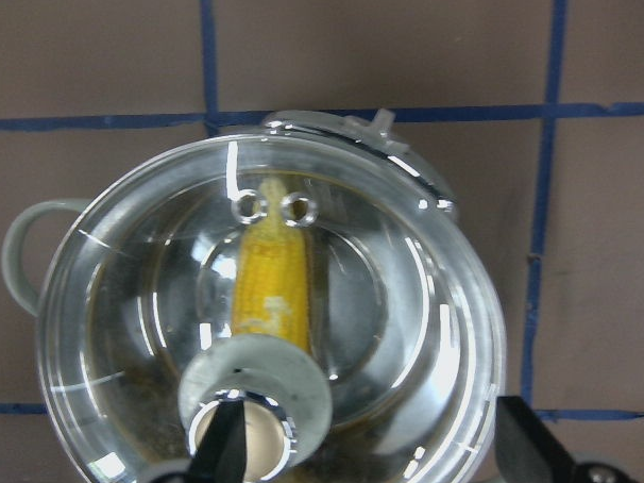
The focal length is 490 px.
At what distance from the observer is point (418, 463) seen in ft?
0.908

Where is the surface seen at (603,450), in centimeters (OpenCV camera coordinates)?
(22.8, 17.0, 39.6)

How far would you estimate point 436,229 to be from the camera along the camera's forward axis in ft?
0.789

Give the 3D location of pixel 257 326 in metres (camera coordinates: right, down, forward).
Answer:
(-0.038, 0.050, 0.292)

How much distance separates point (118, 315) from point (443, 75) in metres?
0.263

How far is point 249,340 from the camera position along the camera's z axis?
21.9cm

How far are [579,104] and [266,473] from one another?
309mm

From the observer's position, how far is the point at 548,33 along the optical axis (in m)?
0.330

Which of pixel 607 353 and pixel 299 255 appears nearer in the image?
pixel 299 255

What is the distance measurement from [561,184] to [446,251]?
16.2 cm

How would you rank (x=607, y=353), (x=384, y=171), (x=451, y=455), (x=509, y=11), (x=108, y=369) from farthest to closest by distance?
(x=607, y=353) → (x=509, y=11) → (x=108, y=369) → (x=451, y=455) → (x=384, y=171)

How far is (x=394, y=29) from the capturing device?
338 mm

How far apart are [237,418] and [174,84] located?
0.284 meters

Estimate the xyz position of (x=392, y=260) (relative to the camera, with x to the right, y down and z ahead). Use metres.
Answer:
(0.048, 0.012, 0.331)

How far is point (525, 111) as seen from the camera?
1.125 ft

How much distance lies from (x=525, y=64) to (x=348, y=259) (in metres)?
0.181

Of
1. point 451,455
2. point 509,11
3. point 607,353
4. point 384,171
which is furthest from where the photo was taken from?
point 607,353

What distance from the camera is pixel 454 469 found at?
0.872 feet

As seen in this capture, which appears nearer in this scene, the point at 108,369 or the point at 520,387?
the point at 108,369

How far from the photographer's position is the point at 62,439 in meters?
0.274

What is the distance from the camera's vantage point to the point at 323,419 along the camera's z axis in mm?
224

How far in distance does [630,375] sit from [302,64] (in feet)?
1.128

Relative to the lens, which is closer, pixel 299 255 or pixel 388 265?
pixel 299 255
